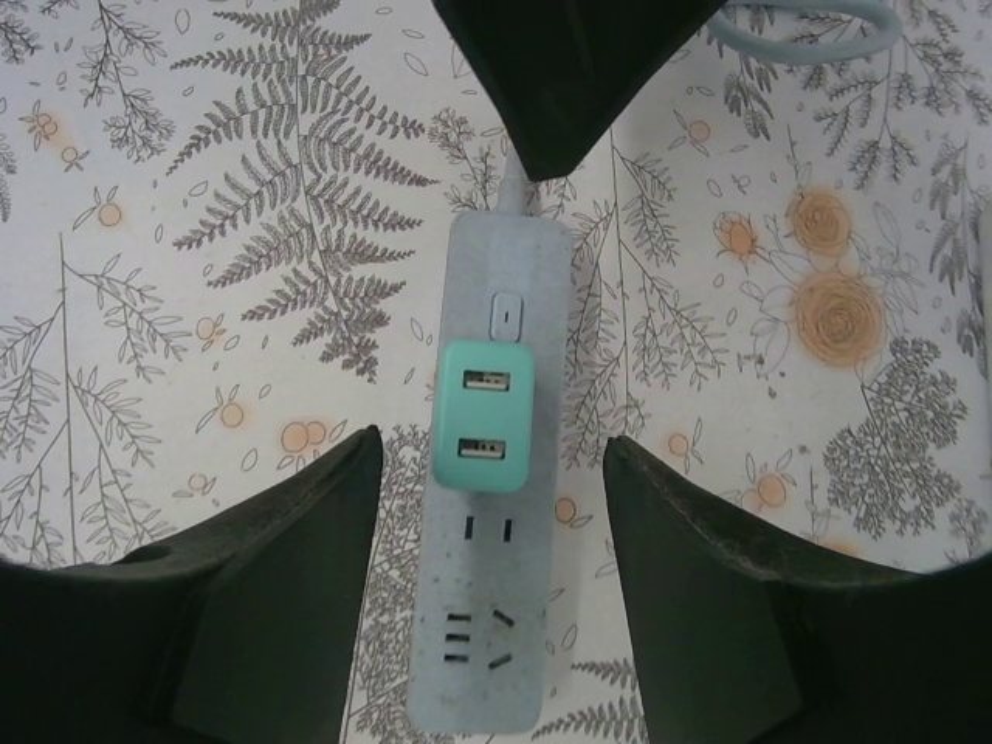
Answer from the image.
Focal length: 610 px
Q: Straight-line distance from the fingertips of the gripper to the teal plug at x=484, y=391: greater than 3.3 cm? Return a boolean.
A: false
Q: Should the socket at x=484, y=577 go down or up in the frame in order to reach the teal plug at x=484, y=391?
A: up
